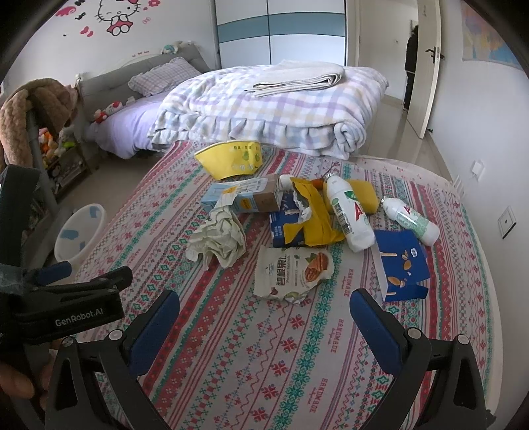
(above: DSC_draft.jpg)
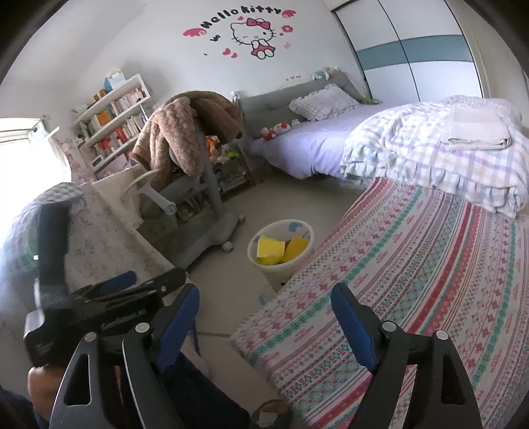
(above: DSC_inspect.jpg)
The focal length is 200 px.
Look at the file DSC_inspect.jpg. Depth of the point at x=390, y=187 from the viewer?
around 48.3 cm
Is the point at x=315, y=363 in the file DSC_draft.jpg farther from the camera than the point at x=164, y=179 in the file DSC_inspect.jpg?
no
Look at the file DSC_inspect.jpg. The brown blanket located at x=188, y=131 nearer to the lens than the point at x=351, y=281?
no
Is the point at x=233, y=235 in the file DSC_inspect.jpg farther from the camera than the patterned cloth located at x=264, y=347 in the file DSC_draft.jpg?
yes
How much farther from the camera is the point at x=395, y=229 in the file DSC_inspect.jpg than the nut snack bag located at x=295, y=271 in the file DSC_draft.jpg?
14.6 cm
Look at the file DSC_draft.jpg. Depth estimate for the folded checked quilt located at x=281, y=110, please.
around 35.1 cm
